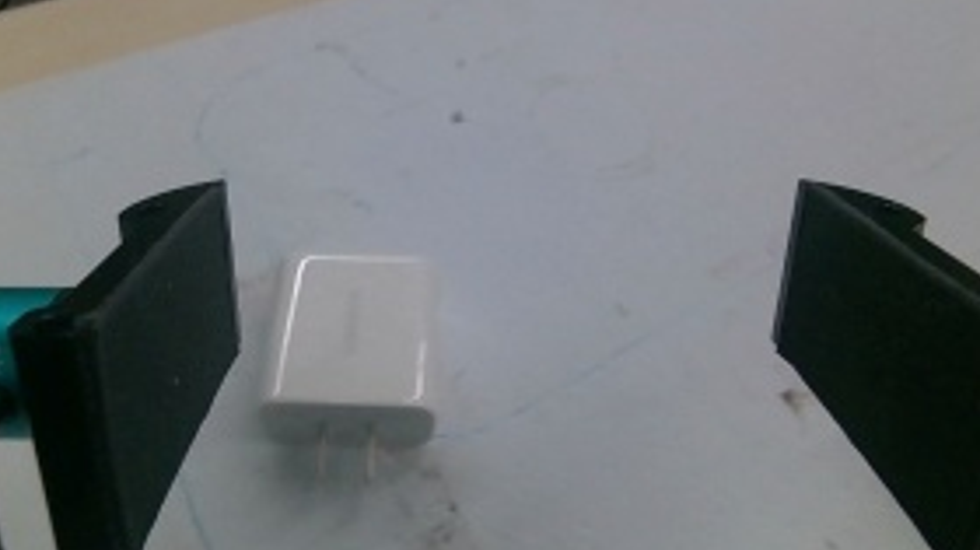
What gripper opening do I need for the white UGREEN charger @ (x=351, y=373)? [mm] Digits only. 42
